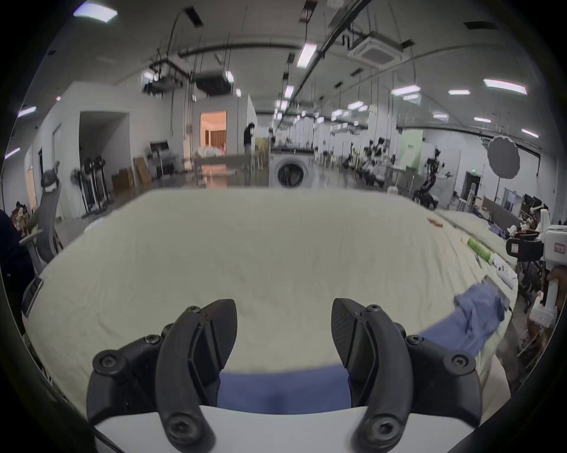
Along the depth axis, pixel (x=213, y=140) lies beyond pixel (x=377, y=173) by 1.37 metres.
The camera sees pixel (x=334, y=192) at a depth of 1.05 metres.
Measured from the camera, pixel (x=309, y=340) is 0.22 metres away.
